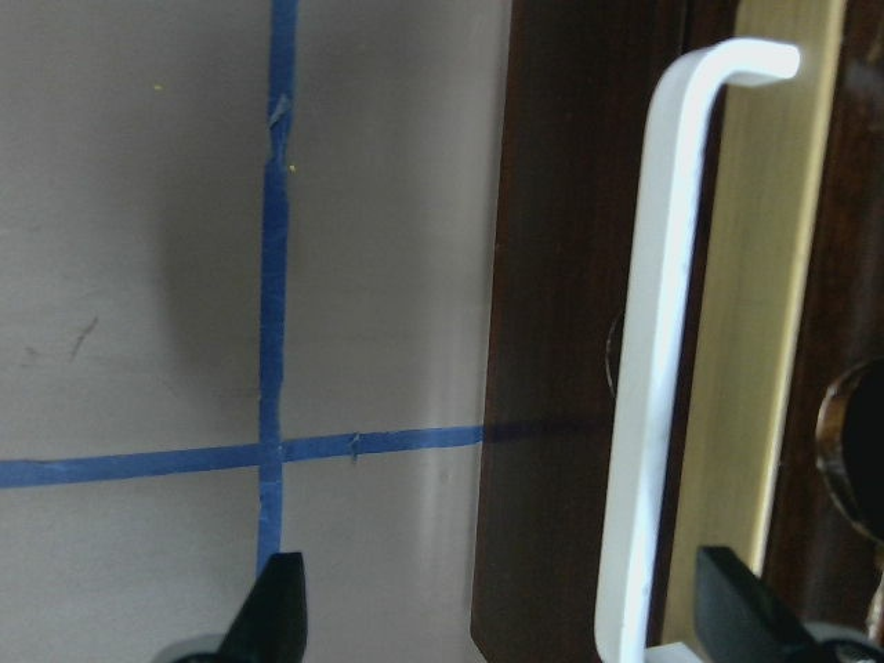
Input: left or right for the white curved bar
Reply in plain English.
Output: Right for the white curved bar.
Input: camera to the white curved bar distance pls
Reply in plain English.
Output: Estimated at 14.1 cm.
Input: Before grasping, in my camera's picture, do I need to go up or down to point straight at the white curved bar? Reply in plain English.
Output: It has to go up to point at the white curved bar.
